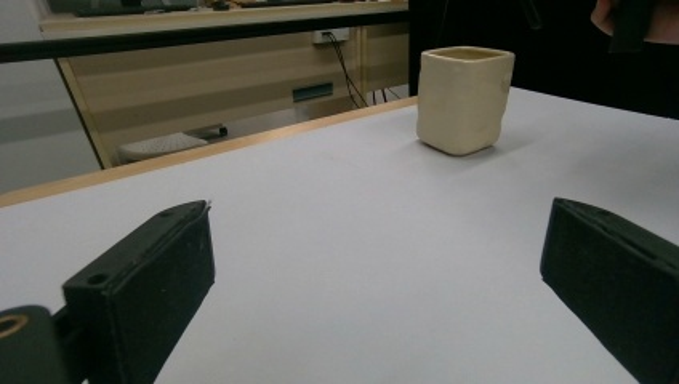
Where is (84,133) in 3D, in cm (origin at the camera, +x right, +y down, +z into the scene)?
(-89.2, -20.5, 120.1)

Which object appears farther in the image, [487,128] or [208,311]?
[487,128]

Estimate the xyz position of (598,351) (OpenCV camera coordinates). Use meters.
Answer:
(0.140, 0.087, 0.188)

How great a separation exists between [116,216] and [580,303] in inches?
14.07

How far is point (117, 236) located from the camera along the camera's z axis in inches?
11.60

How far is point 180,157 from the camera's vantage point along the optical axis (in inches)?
19.13

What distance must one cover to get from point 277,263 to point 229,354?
7.7 cm

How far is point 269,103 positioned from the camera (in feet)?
5.134

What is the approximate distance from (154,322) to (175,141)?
2009 millimetres

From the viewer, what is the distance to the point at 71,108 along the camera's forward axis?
1151 mm

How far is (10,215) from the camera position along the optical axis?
1.078 ft

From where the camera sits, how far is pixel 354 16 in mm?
1339

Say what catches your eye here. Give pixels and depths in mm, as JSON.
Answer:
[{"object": "cream square cup", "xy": [465, 98], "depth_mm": 367}]

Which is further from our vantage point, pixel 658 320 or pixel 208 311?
pixel 208 311

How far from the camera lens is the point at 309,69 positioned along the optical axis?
1.590m

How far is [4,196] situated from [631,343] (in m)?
0.569

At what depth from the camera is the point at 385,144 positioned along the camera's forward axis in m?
0.447

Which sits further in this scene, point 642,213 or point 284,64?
point 284,64
